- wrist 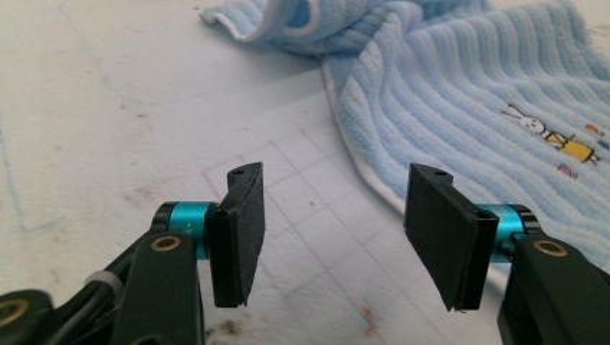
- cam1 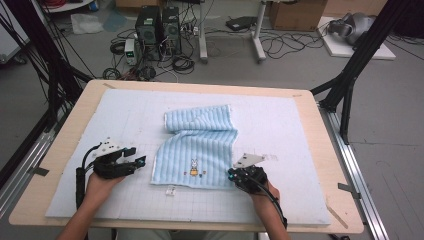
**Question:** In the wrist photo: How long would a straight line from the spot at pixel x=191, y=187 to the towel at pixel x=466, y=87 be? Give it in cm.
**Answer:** The distance is about 19.4 centimeters.

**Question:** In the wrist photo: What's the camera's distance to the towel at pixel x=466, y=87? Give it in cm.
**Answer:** It's about 21.9 centimeters away.

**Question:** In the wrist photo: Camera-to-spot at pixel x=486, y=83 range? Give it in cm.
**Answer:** Roughly 22.3 centimeters from the viewpoint.

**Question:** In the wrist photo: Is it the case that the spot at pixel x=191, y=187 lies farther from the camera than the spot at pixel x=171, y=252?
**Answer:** yes

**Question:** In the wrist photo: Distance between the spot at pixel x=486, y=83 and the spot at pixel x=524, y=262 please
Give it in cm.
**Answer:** Just about 19.9 centimeters.

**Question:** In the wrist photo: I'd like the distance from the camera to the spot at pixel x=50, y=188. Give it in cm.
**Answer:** It's roughly 13.4 centimeters from the lens.

